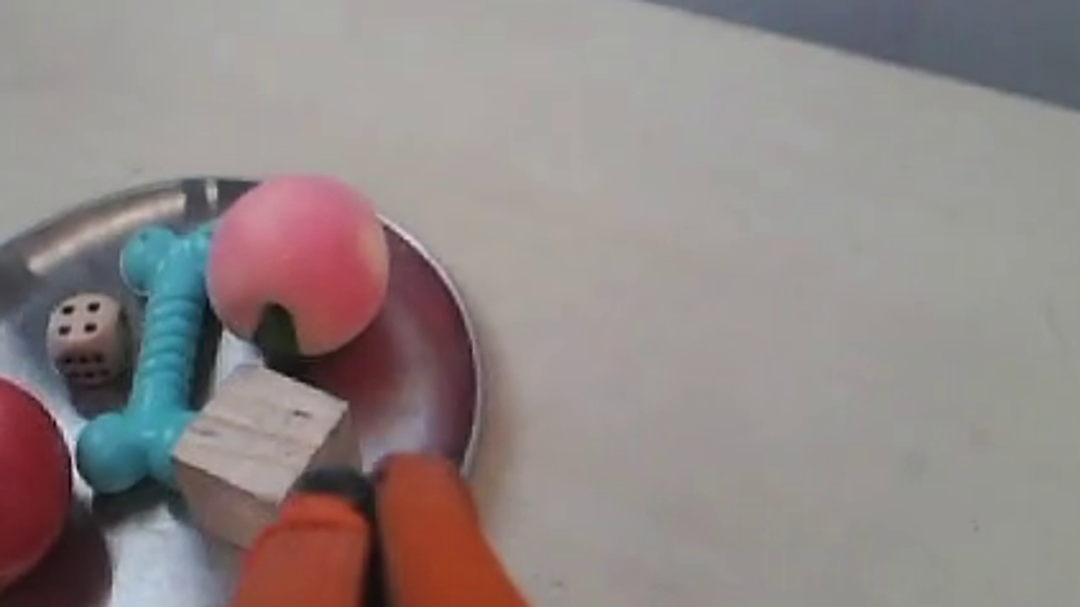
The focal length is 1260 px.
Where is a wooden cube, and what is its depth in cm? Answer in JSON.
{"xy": [266, 429], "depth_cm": 47.0}
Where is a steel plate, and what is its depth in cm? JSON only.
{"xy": [131, 585], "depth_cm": 48.0}
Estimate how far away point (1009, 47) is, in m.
0.753
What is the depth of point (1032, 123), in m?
0.616
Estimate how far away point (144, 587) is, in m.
0.478
